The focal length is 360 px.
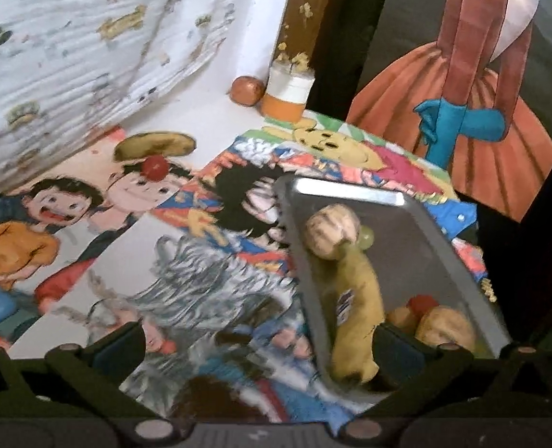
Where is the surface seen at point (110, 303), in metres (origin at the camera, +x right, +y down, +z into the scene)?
(-0.112, 0.053, 0.220)

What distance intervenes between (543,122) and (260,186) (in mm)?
830

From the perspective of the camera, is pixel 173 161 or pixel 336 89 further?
pixel 336 89

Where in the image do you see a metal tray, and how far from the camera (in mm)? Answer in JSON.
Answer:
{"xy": [438, 253], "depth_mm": 389}

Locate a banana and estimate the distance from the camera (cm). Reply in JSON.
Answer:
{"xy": [357, 296], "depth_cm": 25.8}

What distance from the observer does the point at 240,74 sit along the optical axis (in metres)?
0.718

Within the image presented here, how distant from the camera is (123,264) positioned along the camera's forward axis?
0.823 feet

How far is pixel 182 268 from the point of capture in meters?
0.267

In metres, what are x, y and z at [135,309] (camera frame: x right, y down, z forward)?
(-0.094, 0.058, 0.223)

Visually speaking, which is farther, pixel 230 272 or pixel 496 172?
pixel 496 172

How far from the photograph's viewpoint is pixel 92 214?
0.295 meters

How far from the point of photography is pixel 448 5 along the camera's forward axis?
68.6 cm

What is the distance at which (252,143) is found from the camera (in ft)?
1.691

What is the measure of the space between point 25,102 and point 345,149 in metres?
0.505

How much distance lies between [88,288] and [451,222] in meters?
0.449

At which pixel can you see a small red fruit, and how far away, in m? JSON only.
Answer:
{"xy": [156, 167], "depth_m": 0.359}

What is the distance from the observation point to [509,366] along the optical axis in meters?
0.074

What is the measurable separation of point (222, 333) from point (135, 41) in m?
0.315

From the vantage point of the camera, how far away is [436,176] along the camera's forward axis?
2.130ft

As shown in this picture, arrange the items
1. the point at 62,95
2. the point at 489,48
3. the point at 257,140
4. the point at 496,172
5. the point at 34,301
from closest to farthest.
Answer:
1. the point at 34,301
2. the point at 62,95
3. the point at 257,140
4. the point at 489,48
5. the point at 496,172
